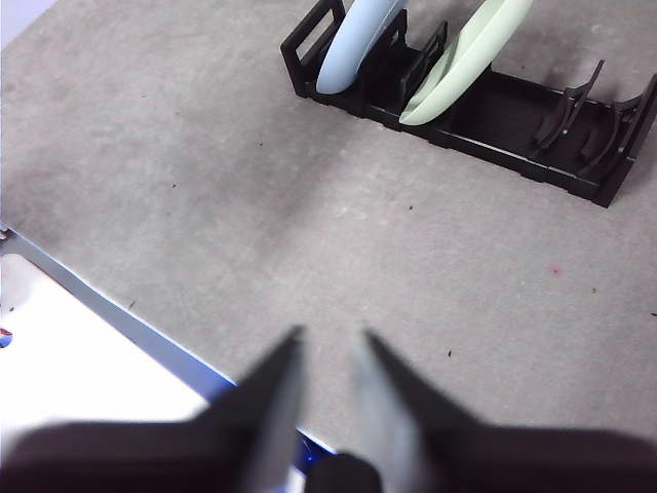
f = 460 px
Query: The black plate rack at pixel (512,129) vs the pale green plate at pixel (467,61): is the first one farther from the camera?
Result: Yes.
